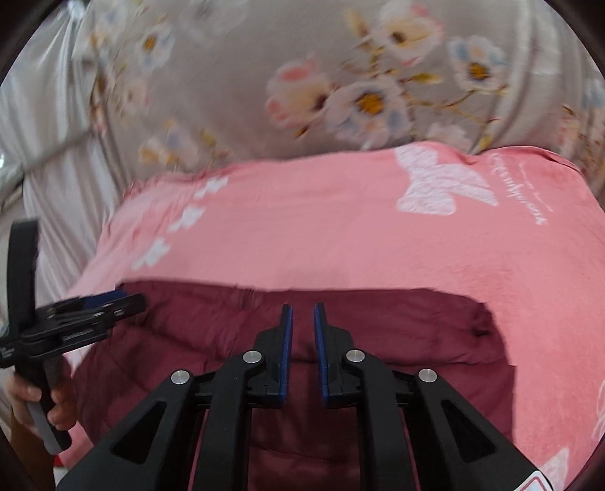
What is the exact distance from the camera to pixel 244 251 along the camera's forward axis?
0.39 metres

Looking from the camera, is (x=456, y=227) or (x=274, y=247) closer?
(x=456, y=227)

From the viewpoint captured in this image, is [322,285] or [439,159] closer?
[322,285]

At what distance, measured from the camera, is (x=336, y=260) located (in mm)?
318

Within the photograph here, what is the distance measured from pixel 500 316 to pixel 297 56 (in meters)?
0.59

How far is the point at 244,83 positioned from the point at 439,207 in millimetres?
520

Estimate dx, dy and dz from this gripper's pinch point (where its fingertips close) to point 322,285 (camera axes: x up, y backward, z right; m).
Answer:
(-0.004, -0.160, 0.022)

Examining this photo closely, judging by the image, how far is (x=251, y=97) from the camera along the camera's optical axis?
1.586ft

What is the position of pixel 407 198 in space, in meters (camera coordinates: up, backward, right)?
(0.102, -0.395, 0.191)

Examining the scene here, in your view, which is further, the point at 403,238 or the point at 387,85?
the point at 387,85

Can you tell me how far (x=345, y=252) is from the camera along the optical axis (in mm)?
326

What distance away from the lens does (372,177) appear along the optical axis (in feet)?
1.57

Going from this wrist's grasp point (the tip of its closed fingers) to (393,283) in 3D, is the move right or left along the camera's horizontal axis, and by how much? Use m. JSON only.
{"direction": "right", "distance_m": 0.104}

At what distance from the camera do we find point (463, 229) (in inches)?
11.56

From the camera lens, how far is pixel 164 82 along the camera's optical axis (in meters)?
0.45

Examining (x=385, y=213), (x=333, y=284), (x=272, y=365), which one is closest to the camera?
(x=272, y=365)

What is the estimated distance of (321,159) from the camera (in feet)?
1.83

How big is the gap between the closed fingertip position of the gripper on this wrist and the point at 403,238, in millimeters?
241

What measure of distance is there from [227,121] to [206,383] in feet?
2.17

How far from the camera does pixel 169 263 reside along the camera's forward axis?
426 millimetres

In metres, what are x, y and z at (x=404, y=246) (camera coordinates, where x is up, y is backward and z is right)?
(0.009, -0.303, 0.139)

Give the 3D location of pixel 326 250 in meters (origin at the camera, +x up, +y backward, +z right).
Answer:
(0.004, -0.340, 0.033)

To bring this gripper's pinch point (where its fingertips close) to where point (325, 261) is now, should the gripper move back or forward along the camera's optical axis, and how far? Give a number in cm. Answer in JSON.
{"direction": "forward", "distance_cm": 19.3}

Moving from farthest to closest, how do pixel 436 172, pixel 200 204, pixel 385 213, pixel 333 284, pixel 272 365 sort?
1. pixel 200 204
2. pixel 436 172
3. pixel 385 213
4. pixel 333 284
5. pixel 272 365

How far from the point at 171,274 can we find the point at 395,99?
619 mm

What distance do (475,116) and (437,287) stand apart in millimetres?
485

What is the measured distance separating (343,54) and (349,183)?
30.6 cm
